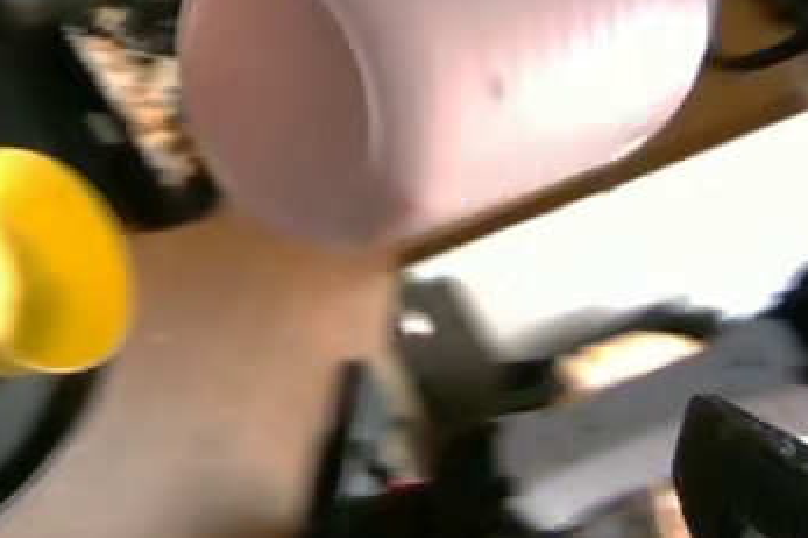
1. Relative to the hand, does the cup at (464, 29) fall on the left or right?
Right.
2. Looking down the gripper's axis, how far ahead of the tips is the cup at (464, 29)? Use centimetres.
Around 4.8 centimetres.
